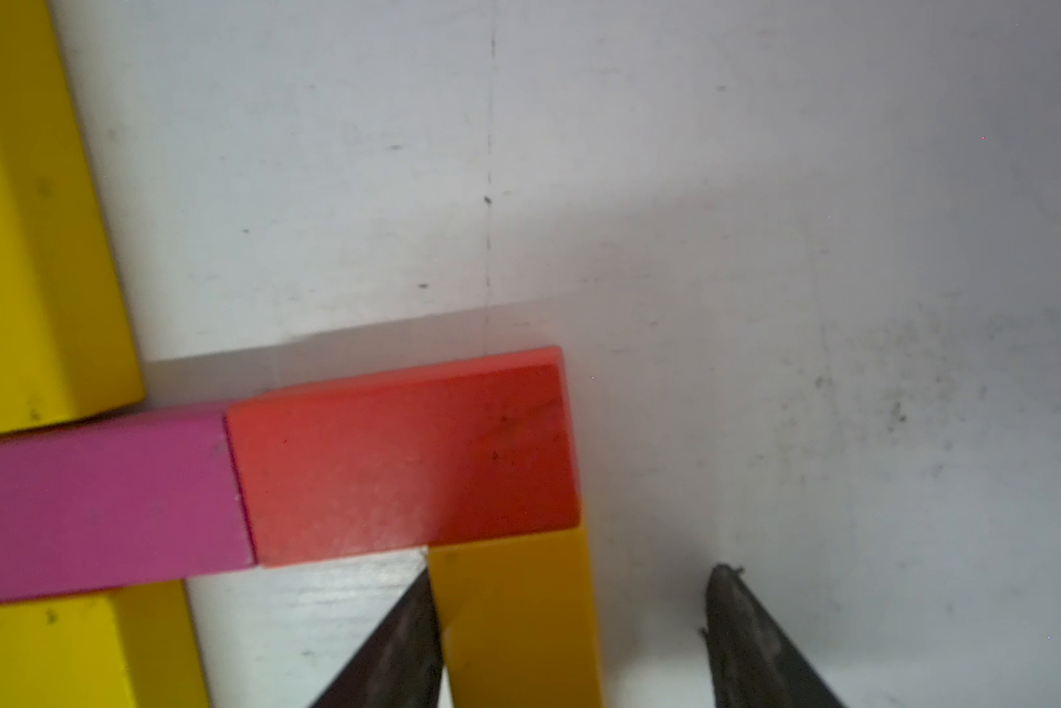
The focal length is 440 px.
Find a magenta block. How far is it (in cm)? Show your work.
Pixel: (108, 502)
Edge pixels: (76, 426), (100, 588)
Size in the image = √((100 − 76)² + (588 − 426)²) = 164 px
True size ≈ 3.0 cm
Distance from the camera = focal length × true size / size in the image = 440 × 3.0 / 164 = 8.0 cm
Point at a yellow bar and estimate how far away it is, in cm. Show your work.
Pixel: (512, 588)
Edge pixels: (443, 651), (595, 629)
Size in the image = √((595 − 443)² + (651 − 629)²) = 154 px
True size ≈ 2.8 cm
Distance from the camera = focal length × true size / size in the image = 440 × 2.8 / 154 = 8.0 cm
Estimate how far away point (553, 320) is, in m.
0.09
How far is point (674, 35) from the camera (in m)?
0.09
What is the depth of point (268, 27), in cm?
8.5
